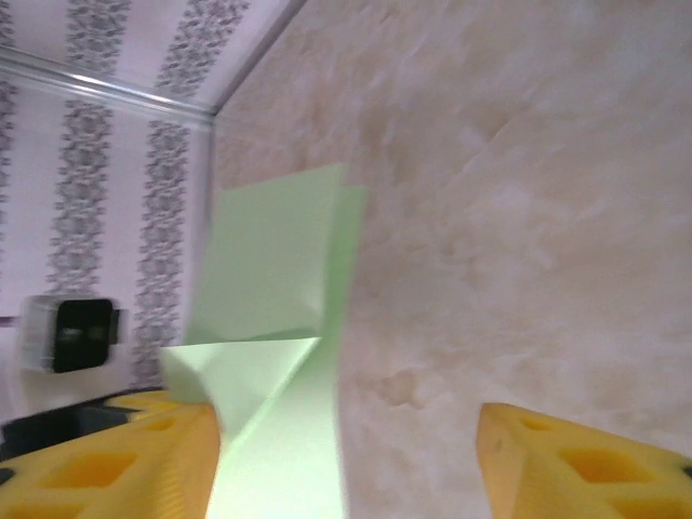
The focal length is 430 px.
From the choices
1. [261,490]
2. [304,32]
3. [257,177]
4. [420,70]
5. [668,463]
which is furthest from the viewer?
[257,177]

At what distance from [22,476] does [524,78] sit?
10.99 inches

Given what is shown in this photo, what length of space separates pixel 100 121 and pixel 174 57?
191 mm

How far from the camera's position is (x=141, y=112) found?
784mm

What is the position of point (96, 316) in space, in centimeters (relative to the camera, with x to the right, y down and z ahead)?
(-14.9, 3.1, 25.2)

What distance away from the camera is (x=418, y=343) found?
306 millimetres

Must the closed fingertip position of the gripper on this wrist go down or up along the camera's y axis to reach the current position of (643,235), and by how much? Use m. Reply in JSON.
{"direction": "up", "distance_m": 0.048}

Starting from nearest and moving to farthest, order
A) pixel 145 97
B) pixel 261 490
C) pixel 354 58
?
1. pixel 261 490
2. pixel 354 58
3. pixel 145 97

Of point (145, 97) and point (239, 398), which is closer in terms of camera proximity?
point (239, 398)

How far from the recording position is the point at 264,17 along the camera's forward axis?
0.581m

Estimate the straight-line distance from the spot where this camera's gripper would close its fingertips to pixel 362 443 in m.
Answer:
0.281

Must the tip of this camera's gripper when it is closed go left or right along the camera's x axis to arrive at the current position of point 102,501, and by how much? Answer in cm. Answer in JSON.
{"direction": "left", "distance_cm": 3.3}

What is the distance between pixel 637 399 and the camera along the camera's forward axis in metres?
0.188

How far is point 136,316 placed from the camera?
74.7cm

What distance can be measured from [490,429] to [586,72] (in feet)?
0.691

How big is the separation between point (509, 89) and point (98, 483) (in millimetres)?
274

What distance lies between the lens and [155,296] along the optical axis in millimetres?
766

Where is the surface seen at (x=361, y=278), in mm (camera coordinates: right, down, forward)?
(13, 12, 369)

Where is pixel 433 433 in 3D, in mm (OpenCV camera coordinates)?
(59, 115, 288)

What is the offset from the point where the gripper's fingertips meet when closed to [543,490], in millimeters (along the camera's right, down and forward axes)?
(30, -1, -29)

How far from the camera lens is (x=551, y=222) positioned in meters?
0.229

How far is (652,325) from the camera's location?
18.5 cm

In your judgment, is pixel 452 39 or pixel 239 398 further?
pixel 452 39

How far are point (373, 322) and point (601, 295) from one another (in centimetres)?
18.2

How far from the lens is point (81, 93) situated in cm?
72.5

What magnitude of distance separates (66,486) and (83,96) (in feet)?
2.788
